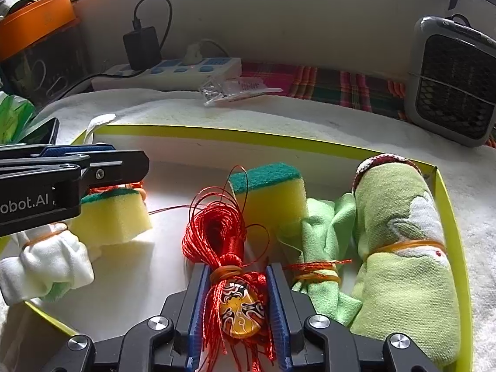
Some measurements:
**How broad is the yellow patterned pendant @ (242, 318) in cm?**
1.8 cm.

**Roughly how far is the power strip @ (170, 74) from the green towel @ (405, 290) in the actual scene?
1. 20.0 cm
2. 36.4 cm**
2

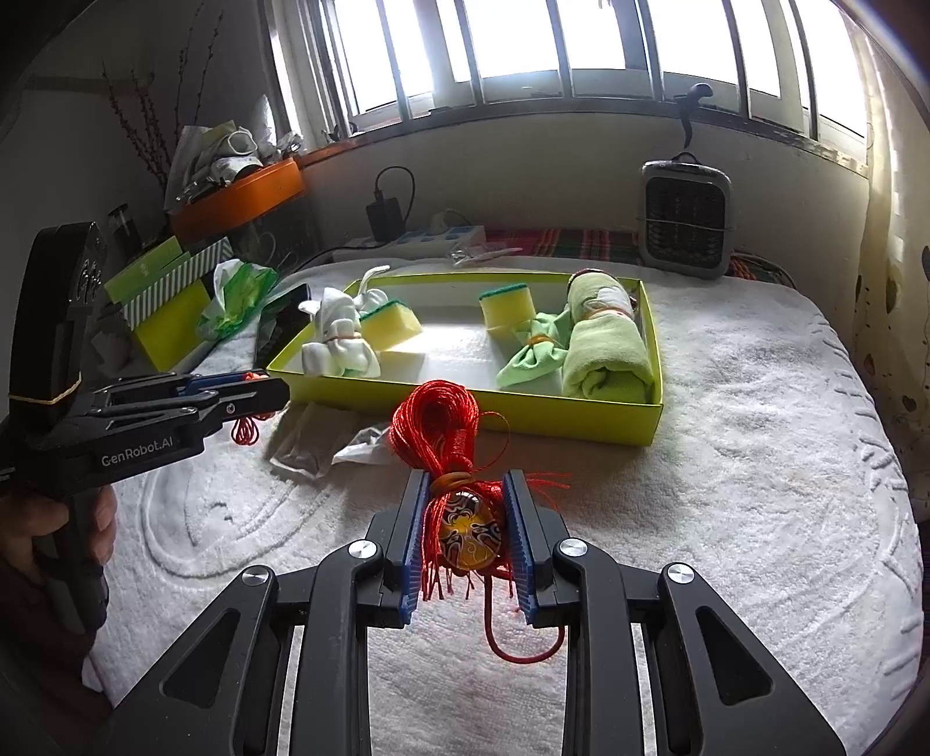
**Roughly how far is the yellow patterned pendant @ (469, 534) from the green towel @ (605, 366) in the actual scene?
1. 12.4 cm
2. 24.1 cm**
1

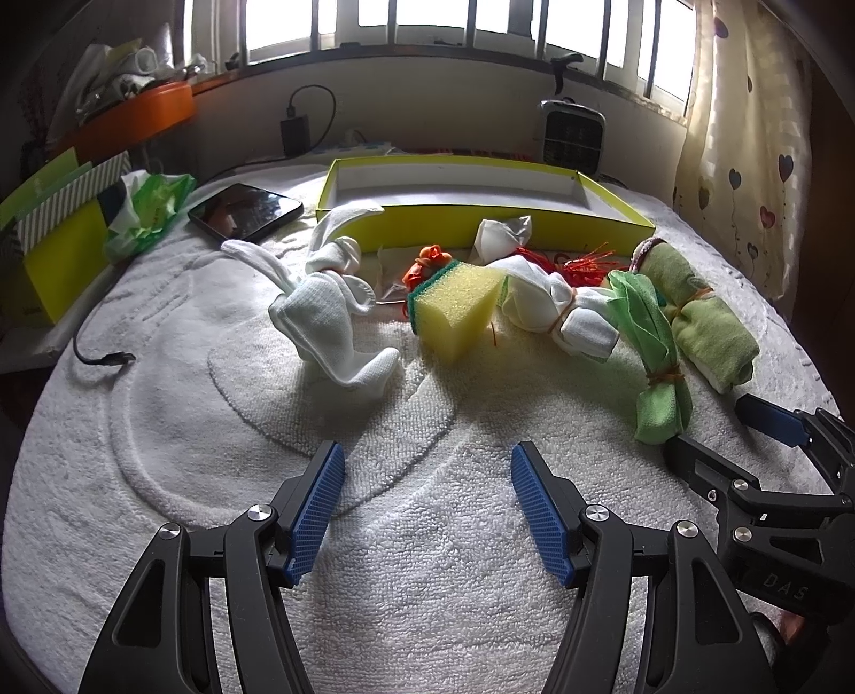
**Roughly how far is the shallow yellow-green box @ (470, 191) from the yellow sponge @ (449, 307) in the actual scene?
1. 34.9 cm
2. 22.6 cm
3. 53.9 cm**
2

